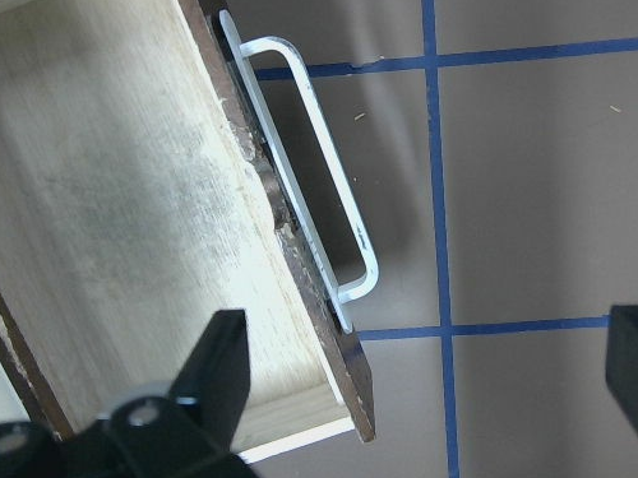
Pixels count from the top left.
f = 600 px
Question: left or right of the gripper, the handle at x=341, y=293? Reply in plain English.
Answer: Should be left.

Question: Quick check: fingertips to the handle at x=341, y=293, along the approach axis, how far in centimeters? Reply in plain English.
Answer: Still 19.0cm.

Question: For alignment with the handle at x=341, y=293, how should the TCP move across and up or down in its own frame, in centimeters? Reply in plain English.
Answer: You'd move 4.2cm left and 7.5cm down.

